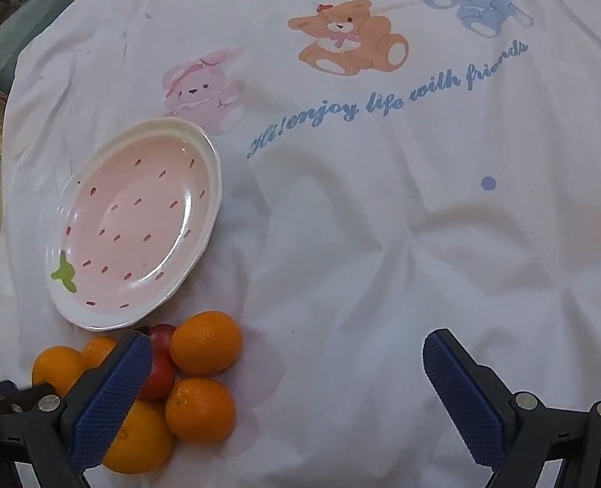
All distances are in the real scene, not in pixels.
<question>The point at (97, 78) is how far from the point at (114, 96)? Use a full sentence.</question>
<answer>Taking depth into account, the point at (114, 96) and the point at (97, 78) are 0.096m apart.</answer>
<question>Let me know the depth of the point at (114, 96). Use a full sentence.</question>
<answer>Along the camera's viewing axis, the point at (114, 96) is 0.338m out.</answer>
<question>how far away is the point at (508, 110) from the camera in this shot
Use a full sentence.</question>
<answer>Looking through the camera, the point at (508, 110) is about 0.195m away.</answer>
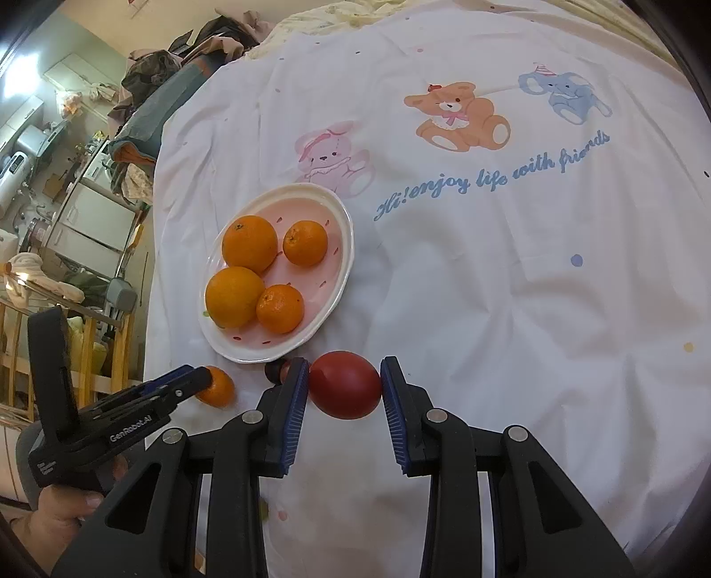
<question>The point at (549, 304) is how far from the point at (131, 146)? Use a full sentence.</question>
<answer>Taking depth into account, the point at (131, 146) and the point at (549, 304) are 0.672m apart.</answer>
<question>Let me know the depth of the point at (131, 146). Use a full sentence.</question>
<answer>Along the camera's viewing axis, the point at (131, 146) is 0.355m out.</answer>
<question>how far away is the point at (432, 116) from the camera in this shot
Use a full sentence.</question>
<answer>Looking through the camera, the point at (432, 116) is about 0.247m away.</answer>
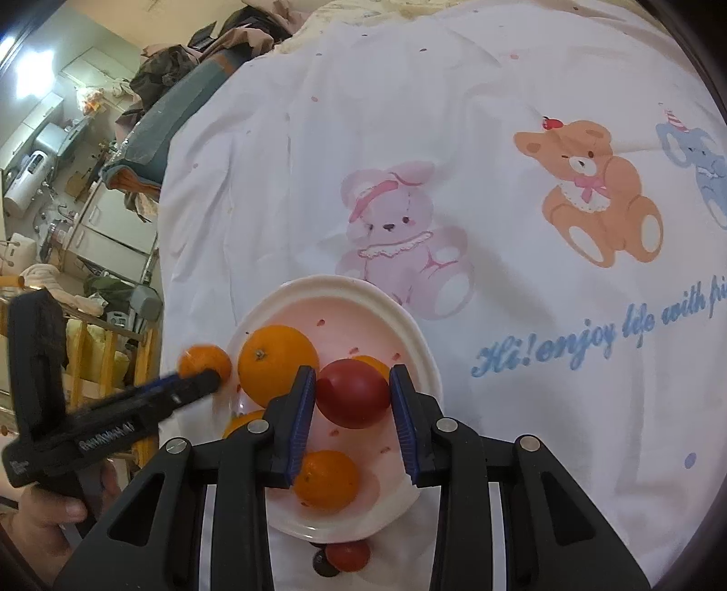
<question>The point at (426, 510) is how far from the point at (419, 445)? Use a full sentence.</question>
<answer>Taking depth into account, the point at (419, 445) and the point at (426, 510) are 0.113m apart.</answer>
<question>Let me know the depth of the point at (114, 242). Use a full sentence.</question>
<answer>Along the camera's viewing axis, the point at (114, 242) is 1.669m out.</answer>
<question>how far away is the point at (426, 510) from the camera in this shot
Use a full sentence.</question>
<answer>Looking through the camera, the point at (426, 510) is about 0.135m away.</answer>
